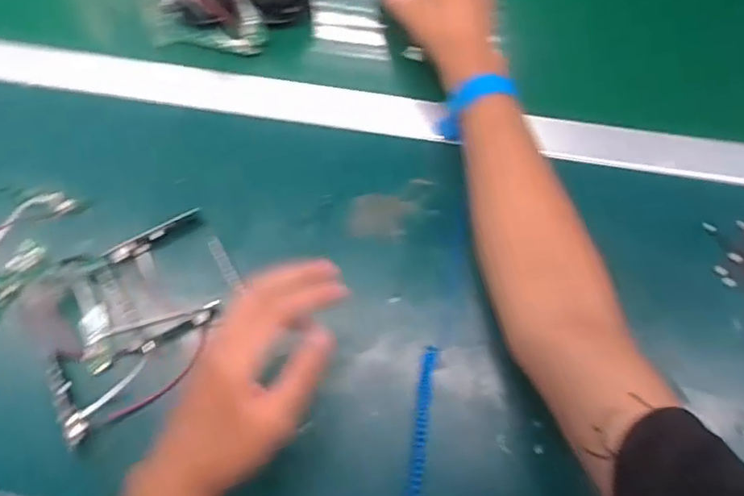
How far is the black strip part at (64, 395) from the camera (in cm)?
46.2
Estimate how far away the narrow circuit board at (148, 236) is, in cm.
51.9
